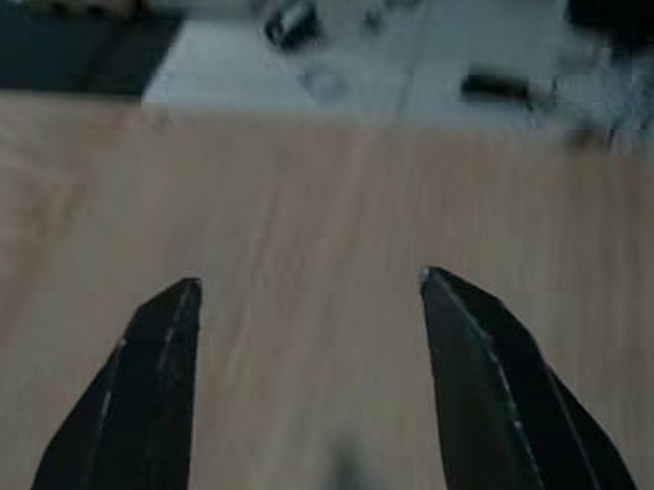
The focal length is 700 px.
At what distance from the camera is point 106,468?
0.220ft

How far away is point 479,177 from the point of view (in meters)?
0.229

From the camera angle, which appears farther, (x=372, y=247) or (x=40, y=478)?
(x=372, y=247)

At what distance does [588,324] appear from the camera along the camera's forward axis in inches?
7.82

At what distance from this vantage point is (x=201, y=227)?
0.758 ft

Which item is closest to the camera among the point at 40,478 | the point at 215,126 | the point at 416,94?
the point at 40,478

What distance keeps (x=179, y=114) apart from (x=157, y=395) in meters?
0.201

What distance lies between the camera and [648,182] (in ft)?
0.727

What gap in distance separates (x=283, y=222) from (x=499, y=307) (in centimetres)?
14.2

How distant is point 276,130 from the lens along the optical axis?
0.823ft

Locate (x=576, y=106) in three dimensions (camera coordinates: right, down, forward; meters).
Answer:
(0.390, -0.220, 1.124)

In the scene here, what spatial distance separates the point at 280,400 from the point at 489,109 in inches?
39.98

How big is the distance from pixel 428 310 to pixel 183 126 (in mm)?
176

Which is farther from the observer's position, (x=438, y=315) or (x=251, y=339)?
(x=251, y=339)

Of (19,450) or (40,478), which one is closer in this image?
(40,478)

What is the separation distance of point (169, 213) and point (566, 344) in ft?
0.429

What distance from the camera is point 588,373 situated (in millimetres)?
191

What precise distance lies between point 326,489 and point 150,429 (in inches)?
4.63

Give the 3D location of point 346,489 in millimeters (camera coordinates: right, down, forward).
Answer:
(5, 61, 179)

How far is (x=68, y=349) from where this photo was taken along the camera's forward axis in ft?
0.695

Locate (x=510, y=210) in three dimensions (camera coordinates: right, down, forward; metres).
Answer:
(0.056, -0.011, 0.222)

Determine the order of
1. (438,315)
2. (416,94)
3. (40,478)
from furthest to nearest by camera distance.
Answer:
(416,94), (438,315), (40,478)

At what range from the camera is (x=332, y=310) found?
209mm
